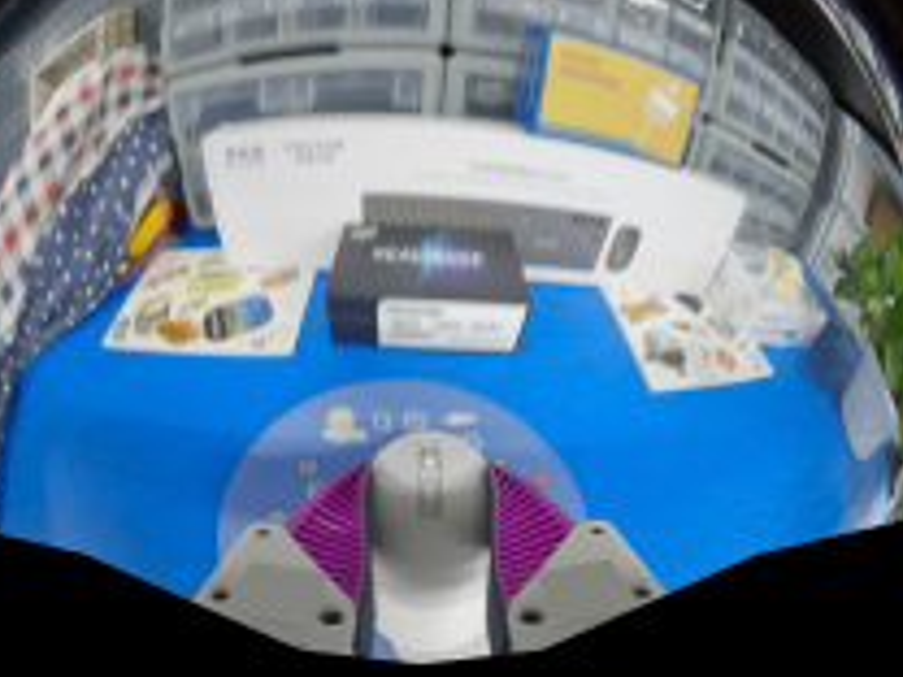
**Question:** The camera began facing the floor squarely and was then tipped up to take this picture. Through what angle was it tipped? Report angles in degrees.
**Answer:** 43

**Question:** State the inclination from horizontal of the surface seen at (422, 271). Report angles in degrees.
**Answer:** 1

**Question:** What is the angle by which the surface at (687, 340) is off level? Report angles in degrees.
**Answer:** 0

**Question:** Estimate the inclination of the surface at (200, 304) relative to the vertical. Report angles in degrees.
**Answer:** 90

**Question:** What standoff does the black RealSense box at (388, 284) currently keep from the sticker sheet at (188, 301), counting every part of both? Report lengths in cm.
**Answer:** 3.3

